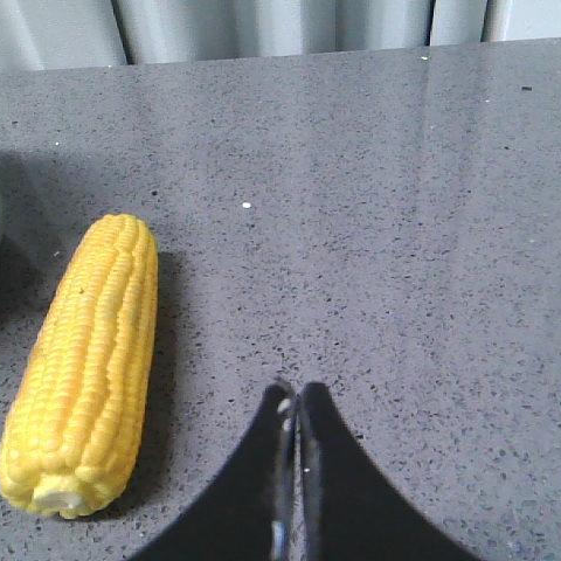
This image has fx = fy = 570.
Input: The yellow corn cob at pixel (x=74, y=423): left or right of the hand?
Output: left
Input: How far to go forward till I'm level with the yellow corn cob? [centimetres] A rough figure will do.
Output: 7 cm
